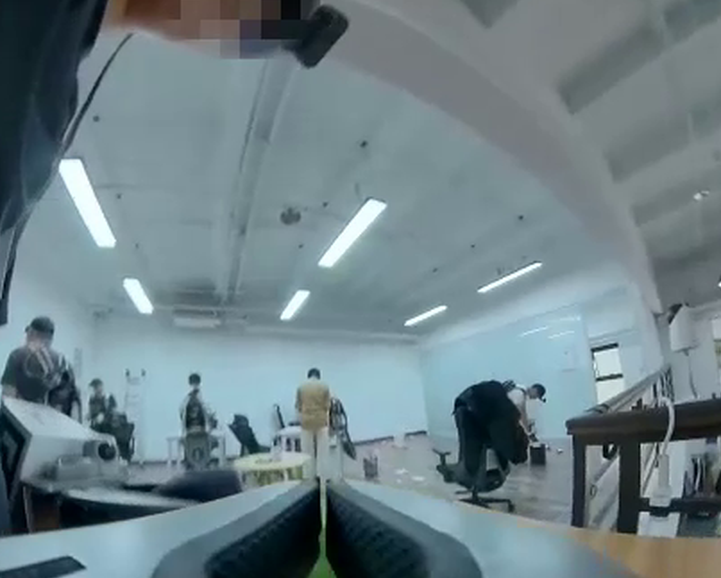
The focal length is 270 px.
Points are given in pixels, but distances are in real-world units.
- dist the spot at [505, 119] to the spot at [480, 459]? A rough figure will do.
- Straight line: 2.1m.
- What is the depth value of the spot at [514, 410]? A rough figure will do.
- The depth is 1.8m.
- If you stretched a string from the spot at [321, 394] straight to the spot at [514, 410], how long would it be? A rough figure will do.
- Estimated: 2.1m.
